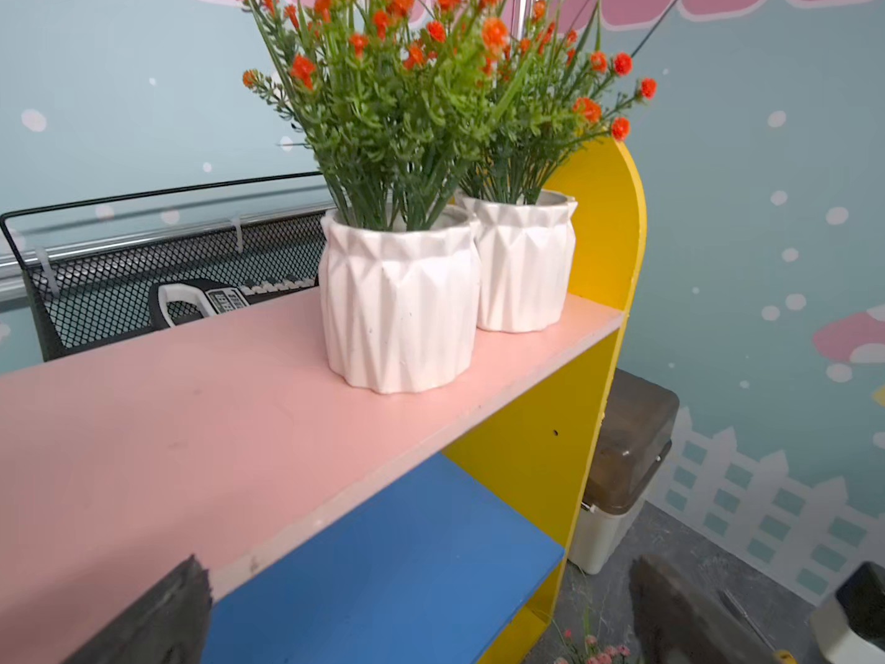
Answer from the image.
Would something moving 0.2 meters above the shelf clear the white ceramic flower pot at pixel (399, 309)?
Yes.

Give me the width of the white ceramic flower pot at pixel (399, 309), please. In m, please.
0.083 meters.

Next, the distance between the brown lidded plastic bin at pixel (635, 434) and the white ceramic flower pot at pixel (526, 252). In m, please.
0.327 meters.

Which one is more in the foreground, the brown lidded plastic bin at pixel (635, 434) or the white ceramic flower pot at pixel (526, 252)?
The white ceramic flower pot.

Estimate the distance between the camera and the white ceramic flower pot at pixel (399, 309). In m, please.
0.204 meters.

